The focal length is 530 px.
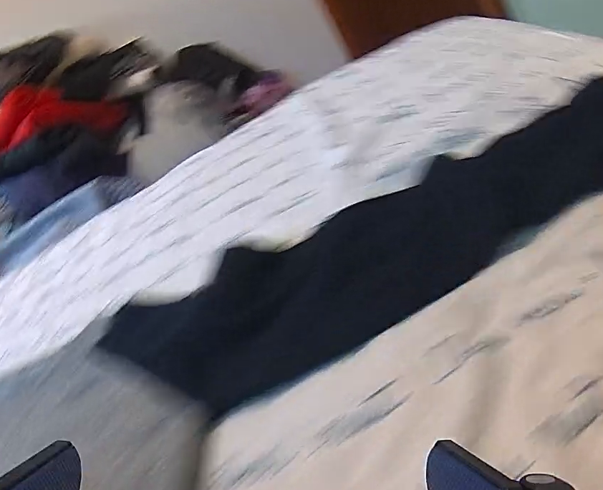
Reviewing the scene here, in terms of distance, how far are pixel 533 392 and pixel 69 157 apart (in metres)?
1.947

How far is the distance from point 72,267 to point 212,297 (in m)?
0.391

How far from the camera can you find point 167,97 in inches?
82.67

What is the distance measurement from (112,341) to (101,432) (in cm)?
11.0

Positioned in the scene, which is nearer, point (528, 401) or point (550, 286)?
point (528, 401)

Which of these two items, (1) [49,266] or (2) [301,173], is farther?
(1) [49,266]

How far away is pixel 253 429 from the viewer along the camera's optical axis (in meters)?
0.263

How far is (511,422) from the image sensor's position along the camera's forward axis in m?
0.192

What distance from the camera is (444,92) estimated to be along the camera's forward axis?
0.515m

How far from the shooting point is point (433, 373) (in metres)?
0.235

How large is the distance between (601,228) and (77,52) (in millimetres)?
2371

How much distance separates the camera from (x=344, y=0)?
2.360m

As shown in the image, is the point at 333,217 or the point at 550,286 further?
the point at 333,217

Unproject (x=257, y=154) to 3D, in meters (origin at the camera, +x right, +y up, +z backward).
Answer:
(-0.053, 0.112, -0.653)

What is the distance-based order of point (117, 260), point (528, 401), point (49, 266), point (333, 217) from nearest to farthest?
point (528, 401), point (333, 217), point (117, 260), point (49, 266)

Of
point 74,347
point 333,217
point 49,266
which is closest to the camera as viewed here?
point 333,217

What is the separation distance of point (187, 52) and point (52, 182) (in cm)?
92.5

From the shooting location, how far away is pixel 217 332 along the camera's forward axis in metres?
0.341

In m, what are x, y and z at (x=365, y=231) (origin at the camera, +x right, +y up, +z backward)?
(0.042, 0.009, -0.354)

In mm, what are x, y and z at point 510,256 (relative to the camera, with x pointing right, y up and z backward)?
(114, -3, -276)

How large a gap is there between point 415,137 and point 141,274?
0.967 feet

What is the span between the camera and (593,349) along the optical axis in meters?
0.199

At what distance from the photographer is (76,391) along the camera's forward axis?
14.79 inches
